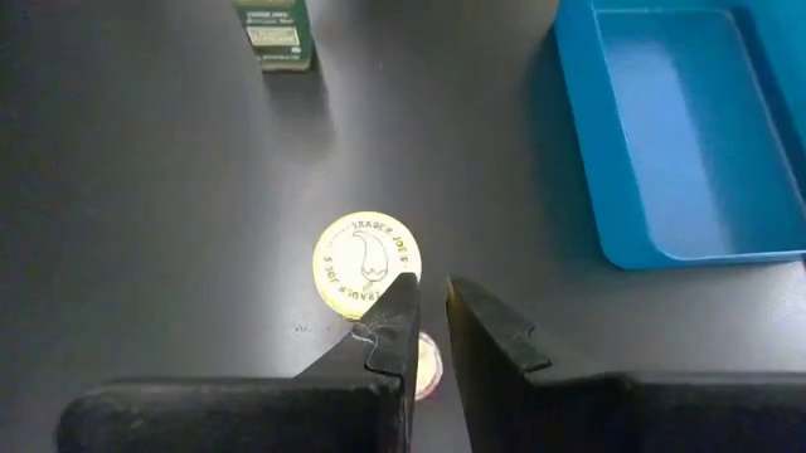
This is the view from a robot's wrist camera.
[request] Say how the jaws should travel, in their own frame, to arrive at the blue bin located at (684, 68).
[reply] right by 234mm, up by 59mm, forward by 283mm
[request] Relative to my fingertips, how far to the side is the yellow lid located at (365, 252)?
[reply] left by 27mm
[request] Compute the distance along the gripper's forward axis from the finger tips to the yellow lid located at (365, 252).
[reply] 75mm
